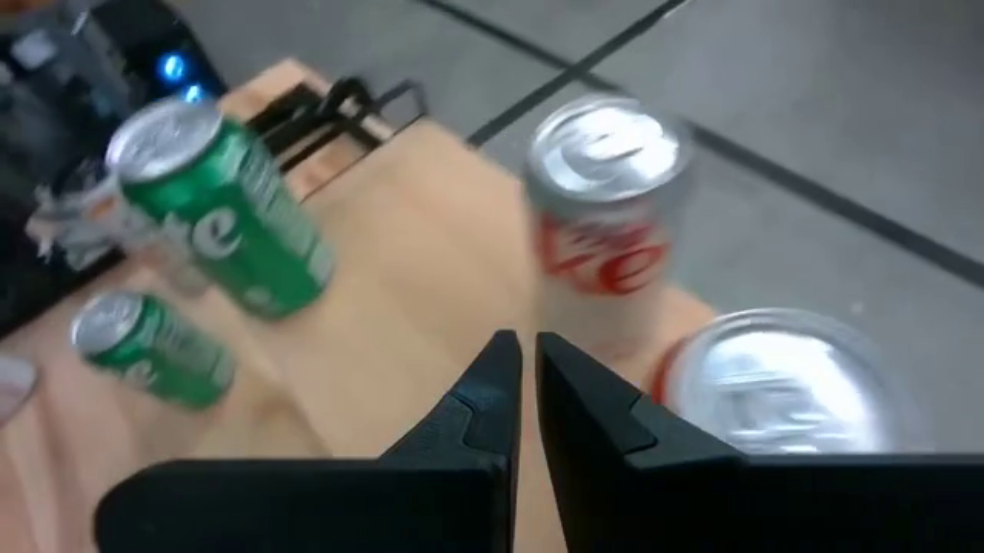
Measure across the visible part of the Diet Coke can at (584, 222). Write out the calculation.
True size ~ 5.4 cm
Edge pixels: (532, 210), (671, 243)
Size in pixels = sqrt((671 - 532)**2 + (243 - 210)**2) = 143 px
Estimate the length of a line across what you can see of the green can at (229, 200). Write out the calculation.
True size ~ 6.1 cm
Edge pixels: (184, 248), (271, 157)
Size in pixels = sqrt((271 - 184)**2 + (248 - 157)**2) = 126 px
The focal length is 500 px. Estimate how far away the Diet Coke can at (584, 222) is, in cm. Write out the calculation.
Depth = focal length * true size / size in pixels = 500 * 5.4 / 143 = 18.9 cm
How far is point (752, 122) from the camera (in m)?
1.68
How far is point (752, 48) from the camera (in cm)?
188.4
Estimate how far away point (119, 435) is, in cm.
44.9
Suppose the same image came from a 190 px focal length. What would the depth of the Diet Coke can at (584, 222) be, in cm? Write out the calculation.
Depth = focal length * true size / size in pixels = 190 * 5.4 / 143 = 7.2 cm
